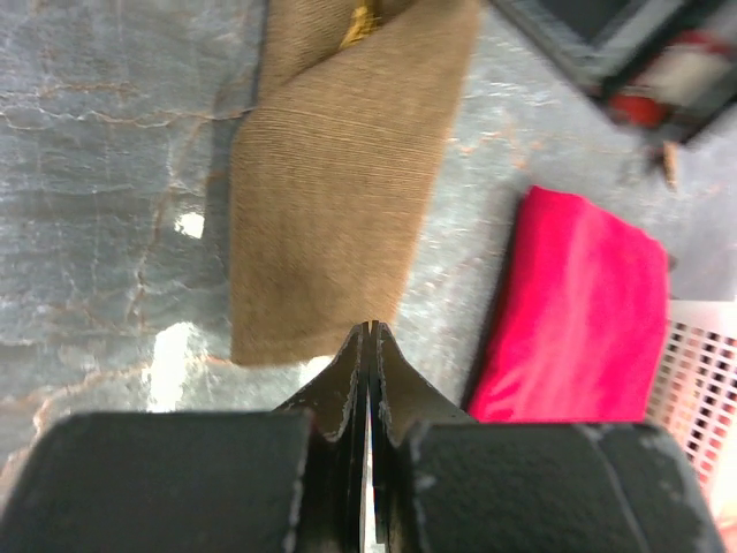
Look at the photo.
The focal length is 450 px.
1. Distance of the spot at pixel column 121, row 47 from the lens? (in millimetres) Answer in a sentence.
The estimated depth of the spot at pixel column 121, row 47 from the camera is 125 millimetres.
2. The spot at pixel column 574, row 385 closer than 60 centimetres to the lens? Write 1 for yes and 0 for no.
1
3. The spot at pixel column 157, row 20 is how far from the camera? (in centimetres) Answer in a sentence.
The spot at pixel column 157, row 20 lies at roughly 12.8 centimetres from the camera.
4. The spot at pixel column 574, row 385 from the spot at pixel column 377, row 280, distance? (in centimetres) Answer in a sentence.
The distance from the spot at pixel column 574, row 385 to the spot at pixel column 377, row 280 is 20.9 centimetres.
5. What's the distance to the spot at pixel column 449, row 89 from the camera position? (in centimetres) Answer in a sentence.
The distance between the lens and the spot at pixel column 449, row 89 is 17.1 centimetres.
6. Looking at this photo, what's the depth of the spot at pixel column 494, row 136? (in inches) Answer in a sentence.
The spot at pixel column 494, row 136 lies at roughly 9.1 inches from the camera.
